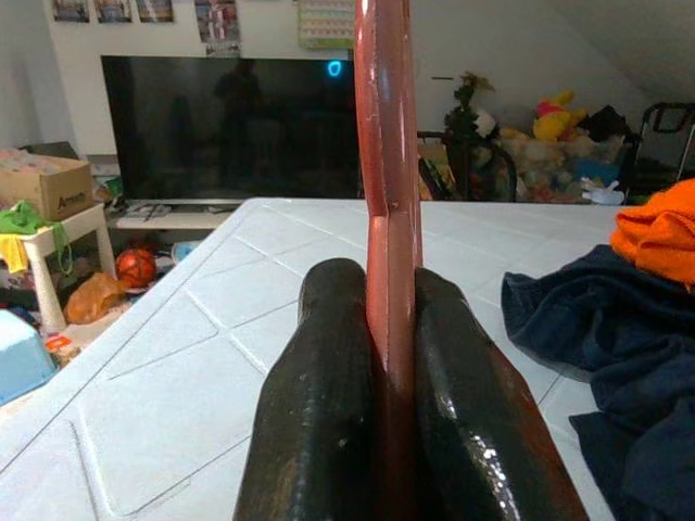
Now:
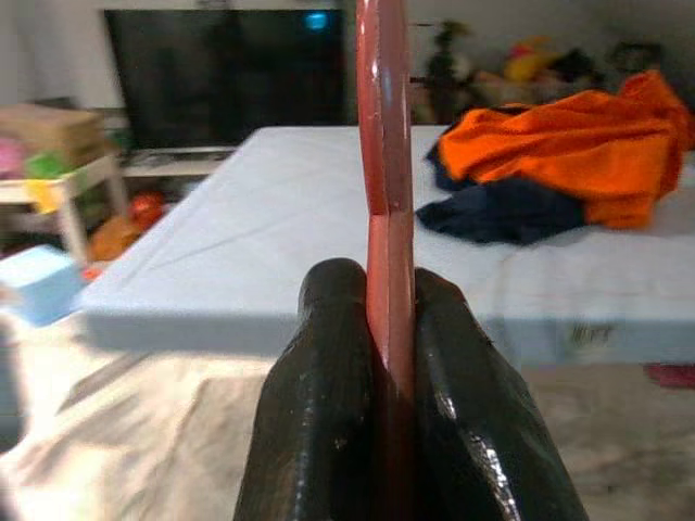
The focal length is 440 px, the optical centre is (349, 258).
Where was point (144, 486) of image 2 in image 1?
out of view
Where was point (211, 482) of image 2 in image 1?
out of view
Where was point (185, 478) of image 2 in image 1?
out of view
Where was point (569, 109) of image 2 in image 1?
out of view
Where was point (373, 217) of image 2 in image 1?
on the gripper
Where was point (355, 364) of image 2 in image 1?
on the gripper
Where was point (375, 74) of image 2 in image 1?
moved
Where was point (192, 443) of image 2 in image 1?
out of view
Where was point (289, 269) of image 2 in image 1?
out of view
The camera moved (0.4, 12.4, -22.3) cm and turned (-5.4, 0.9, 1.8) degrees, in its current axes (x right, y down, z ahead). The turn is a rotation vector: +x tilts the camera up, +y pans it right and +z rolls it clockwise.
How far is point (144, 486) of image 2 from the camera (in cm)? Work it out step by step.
In image 1: out of view, so can't triangulate
Depth: about 97.8 cm
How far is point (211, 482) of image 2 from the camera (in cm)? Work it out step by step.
In image 1: out of view, so can't triangulate
Depth: about 98.4 cm
